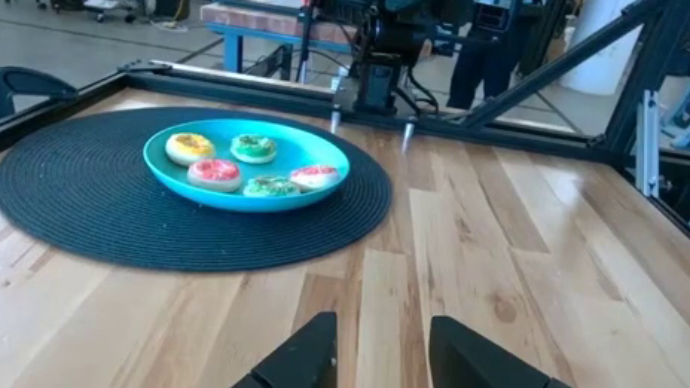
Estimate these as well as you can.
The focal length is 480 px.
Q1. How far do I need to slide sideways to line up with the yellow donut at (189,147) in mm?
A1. left 178 mm

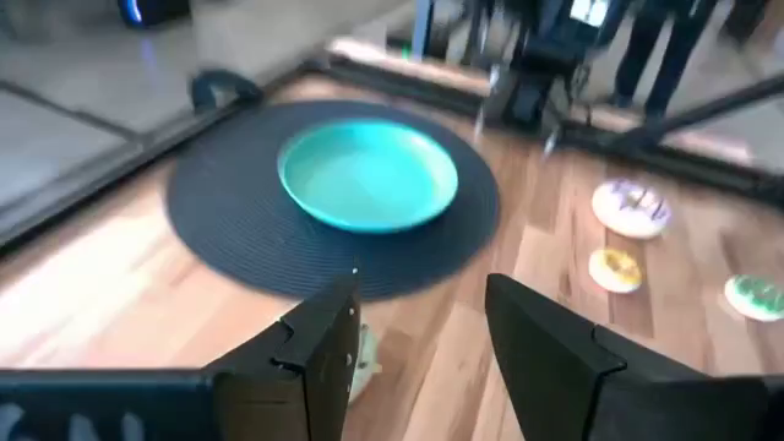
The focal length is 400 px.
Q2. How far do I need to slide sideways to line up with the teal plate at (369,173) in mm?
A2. left 43 mm

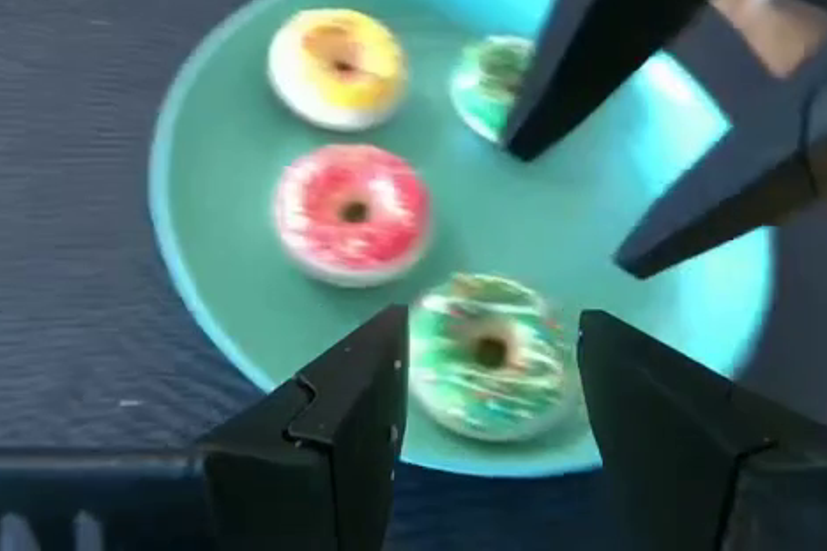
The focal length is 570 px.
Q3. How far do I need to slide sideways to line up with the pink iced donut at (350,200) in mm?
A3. left 43 mm

